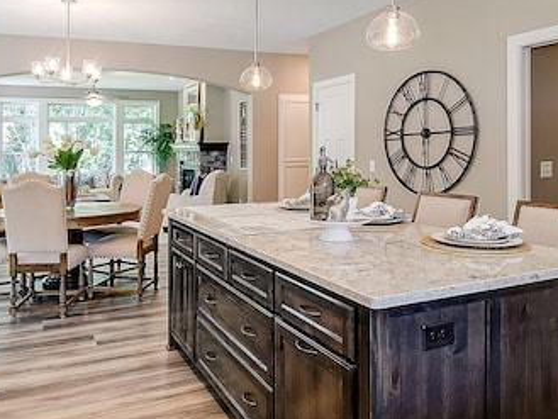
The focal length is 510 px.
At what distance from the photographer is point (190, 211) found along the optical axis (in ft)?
10.2

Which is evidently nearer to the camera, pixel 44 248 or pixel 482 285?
pixel 482 285

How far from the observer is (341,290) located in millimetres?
1489

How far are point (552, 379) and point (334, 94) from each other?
4634mm

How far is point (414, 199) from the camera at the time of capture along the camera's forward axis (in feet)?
15.9

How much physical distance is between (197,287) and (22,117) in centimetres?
963

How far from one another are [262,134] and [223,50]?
4.53 ft

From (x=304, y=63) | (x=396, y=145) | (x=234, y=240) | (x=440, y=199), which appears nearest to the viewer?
(x=234, y=240)

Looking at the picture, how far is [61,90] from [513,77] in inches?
381

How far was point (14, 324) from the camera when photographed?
12.2 ft

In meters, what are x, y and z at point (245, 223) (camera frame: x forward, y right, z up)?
(2.63, -0.18, -0.06)

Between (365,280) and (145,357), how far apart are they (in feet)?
6.87

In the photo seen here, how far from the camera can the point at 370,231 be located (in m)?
2.53

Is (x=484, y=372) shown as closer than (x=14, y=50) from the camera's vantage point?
Yes

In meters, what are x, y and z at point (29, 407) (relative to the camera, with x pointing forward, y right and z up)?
(2.56, -1.23, -0.97)

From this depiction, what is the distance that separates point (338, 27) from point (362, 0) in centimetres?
95

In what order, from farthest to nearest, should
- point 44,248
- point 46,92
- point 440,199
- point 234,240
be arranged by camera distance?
1. point 46,92
2. point 44,248
3. point 440,199
4. point 234,240

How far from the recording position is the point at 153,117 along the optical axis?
38.5 ft

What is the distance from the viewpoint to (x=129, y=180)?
5.41 metres

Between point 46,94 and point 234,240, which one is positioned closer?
point 234,240

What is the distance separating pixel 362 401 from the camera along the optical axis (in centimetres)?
146

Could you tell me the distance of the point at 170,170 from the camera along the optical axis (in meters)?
11.6

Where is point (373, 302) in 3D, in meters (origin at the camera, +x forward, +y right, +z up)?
(1.37, 0.24, -0.24)
